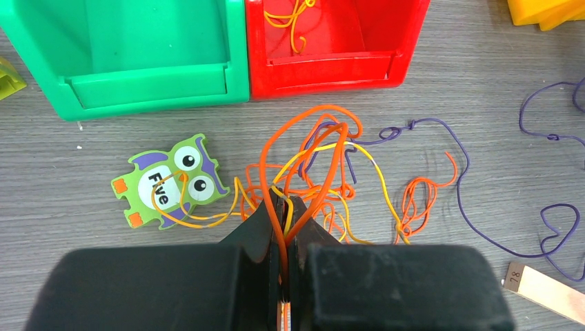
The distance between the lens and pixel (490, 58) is 290 millimeters.
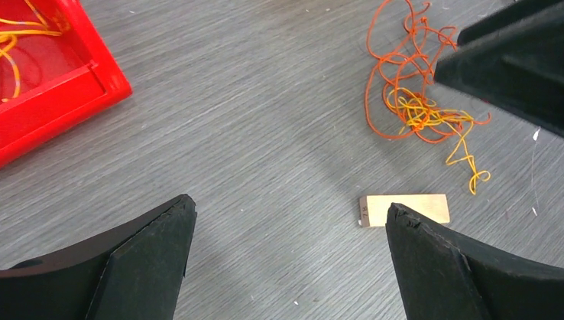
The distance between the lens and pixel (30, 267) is 72 millimeters.
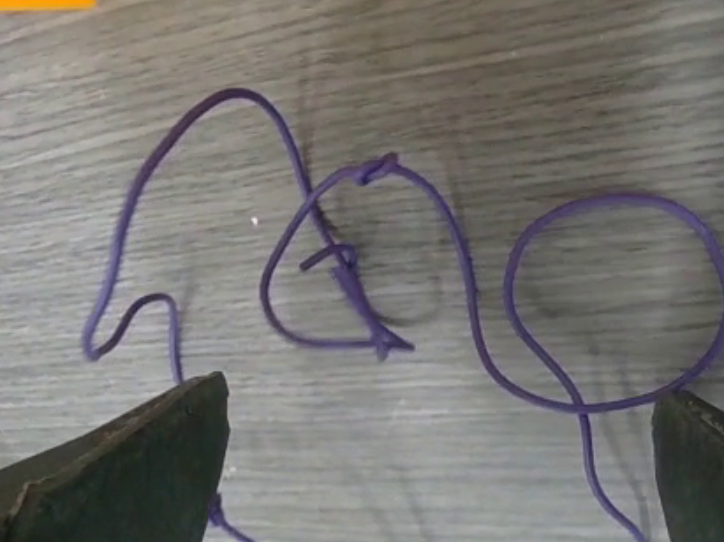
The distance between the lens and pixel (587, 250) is 145 millimeters.
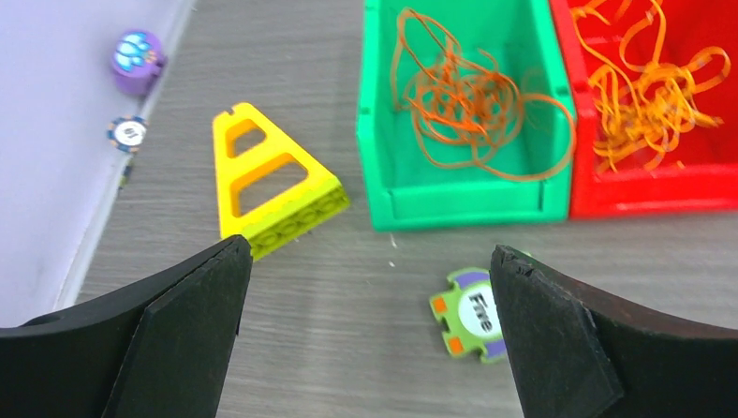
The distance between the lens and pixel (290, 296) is 285 millimeters.
